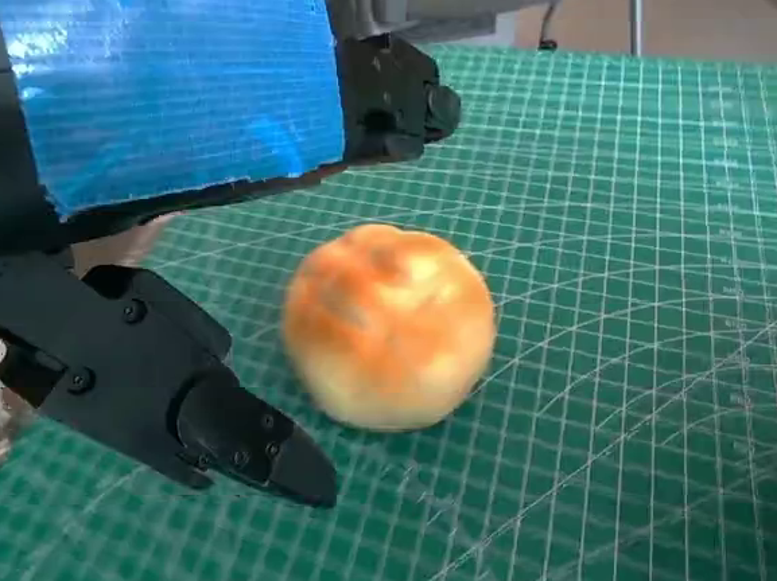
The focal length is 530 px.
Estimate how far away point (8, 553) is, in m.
0.18
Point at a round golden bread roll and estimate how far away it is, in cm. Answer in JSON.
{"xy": [388, 326], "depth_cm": 16.5}
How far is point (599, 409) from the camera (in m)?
0.19
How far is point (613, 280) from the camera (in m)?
0.22
